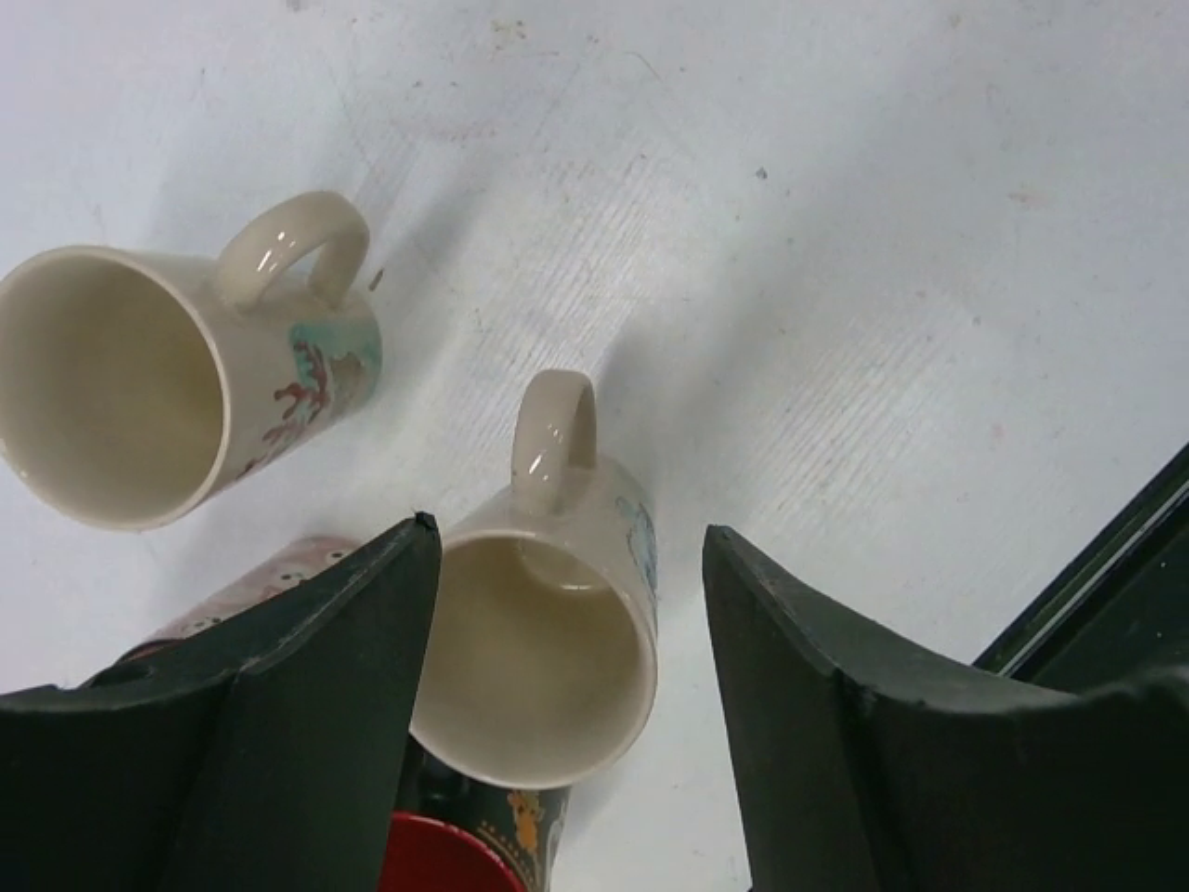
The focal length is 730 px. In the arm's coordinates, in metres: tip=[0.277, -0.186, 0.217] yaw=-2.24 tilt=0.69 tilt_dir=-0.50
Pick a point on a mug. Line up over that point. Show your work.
Mug: at (162, 372)
Going straight down, the gripper lands at: (645, 403)
Gap right in the image ≈ -0.197 m
Gap up in the image ≈ 0.017 m
Image right, in the arm's axes = (cos(yaw), sin(yaw)) = (cos(-2.24), sin(-2.24)) = (-0.620, -0.784)
Image up, in the arm's axes = (-sin(yaw), cos(yaw)) = (0.784, -0.620)
Move = gap right * image right + gap up * image up = -0.197 * (-0.620, -0.784) + 0.017 * (0.784, -0.620) = (0.135, 0.144) m
New position = tip + move = (0.277, -0.186) + (0.135, 0.144) = (0.412, -0.042) m
Distance to move = sqrt(0.135^2 + 0.144^2) = 0.197 m
Already lined up (within 0.02 m)? 0.197 >= 0.02, so no
